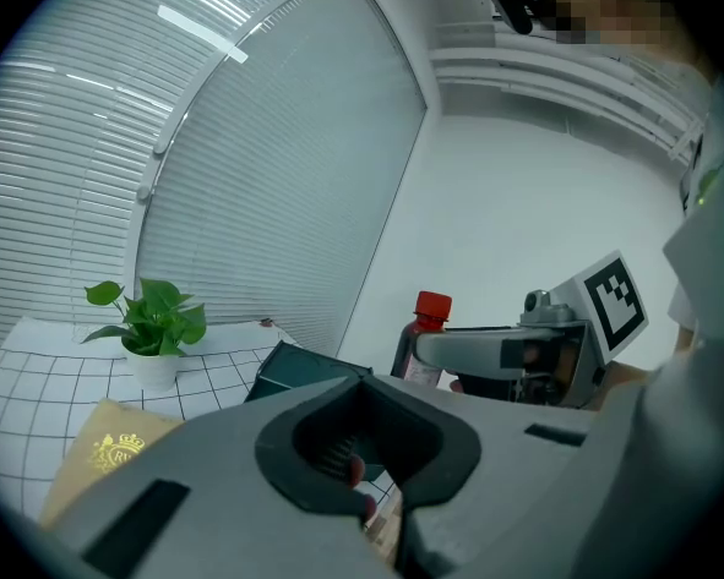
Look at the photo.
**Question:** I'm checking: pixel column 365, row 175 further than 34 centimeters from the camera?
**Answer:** yes

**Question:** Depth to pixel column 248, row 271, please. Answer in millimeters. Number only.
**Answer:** 556

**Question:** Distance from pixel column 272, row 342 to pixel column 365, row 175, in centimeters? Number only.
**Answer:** 84.8

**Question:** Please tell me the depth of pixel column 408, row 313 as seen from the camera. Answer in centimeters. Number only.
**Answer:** 108.6

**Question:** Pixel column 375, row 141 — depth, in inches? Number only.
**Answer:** 30.7

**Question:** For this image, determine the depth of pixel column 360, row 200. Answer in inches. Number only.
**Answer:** 34.5

